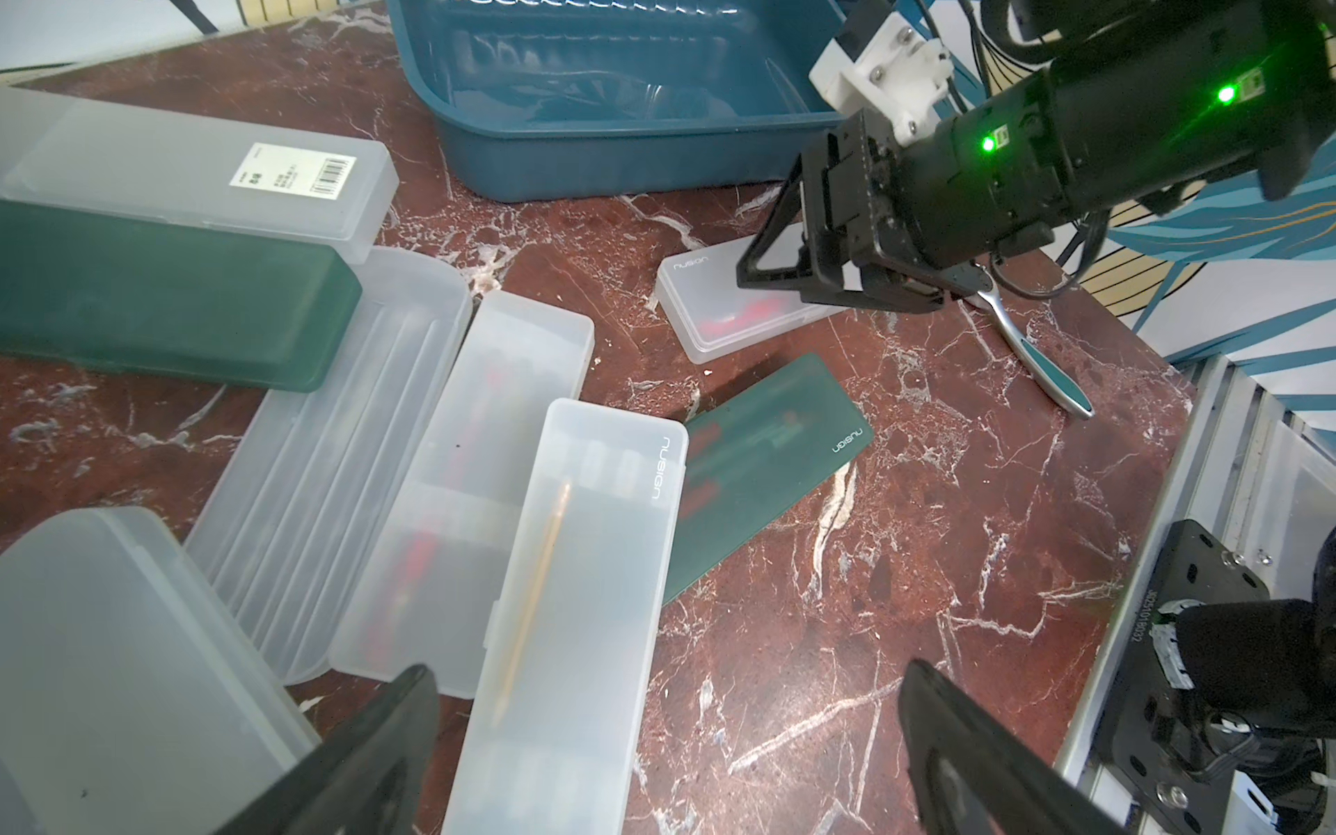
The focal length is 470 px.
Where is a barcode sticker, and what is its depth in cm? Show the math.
Pixel: (280, 169)
Opposite edges: (241, 163), (346, 178)
Apparent size = sqrt((346 - 241)**2 + (178 - 163)**2) = 106 px
Physical size ~ 5.6 cm
Distance = focal length * physical size / apparent size = 470 * 5.6 / 106 = 24.8 cm
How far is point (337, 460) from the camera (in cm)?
24.4
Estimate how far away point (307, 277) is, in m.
0.236
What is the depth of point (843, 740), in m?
0.252
